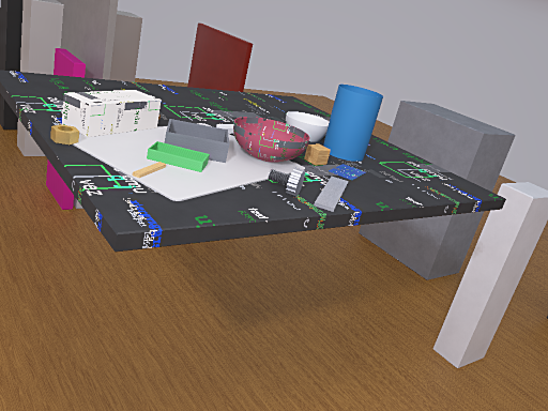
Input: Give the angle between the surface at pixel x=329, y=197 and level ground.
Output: 0 deg
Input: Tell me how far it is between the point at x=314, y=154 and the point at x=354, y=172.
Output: 94 millimeters
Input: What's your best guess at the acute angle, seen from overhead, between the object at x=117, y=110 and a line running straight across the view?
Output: 58 deg
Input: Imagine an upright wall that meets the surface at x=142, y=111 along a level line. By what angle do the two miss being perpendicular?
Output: 90 deg
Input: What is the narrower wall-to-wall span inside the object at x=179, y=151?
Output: 46 millimeters
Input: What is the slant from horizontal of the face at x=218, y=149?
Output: 90 deg
